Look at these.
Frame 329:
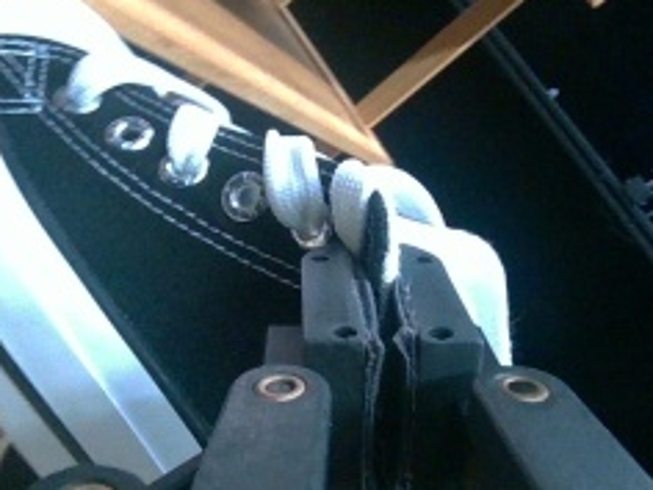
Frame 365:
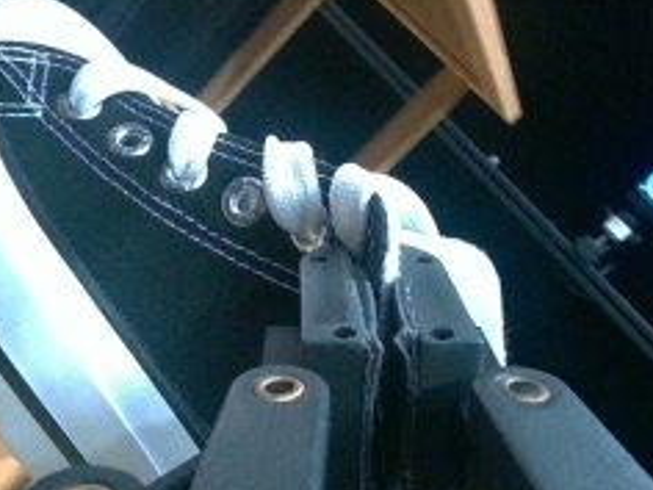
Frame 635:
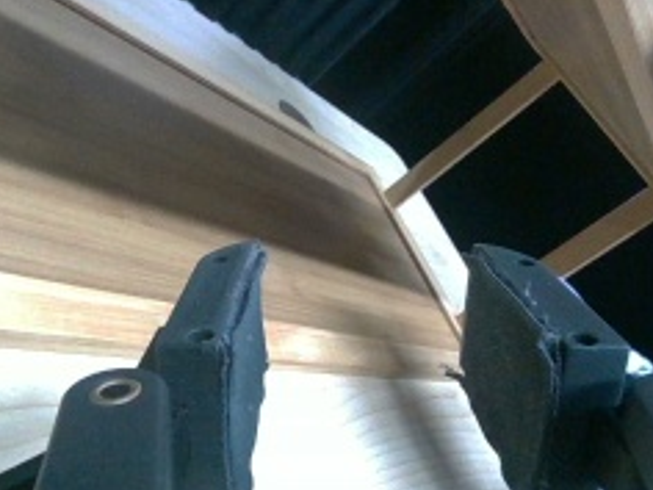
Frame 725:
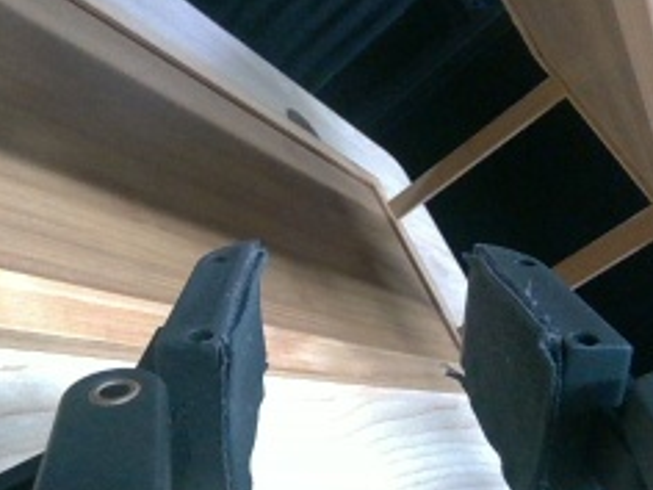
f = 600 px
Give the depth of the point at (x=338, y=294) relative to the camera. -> 0.36m
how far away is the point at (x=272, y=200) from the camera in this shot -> 0.37m
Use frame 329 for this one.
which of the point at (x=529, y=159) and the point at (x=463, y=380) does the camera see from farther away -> the point at (x=529, y=159)
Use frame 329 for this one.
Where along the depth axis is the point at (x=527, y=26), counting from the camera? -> 1.25m
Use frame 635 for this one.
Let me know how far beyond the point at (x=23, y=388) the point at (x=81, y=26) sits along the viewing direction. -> 0.15m
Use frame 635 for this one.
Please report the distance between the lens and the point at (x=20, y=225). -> 0.20m
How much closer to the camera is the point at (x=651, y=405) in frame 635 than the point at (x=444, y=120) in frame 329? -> 1.23m
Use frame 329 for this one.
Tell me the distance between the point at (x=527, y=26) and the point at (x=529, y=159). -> 0.27m
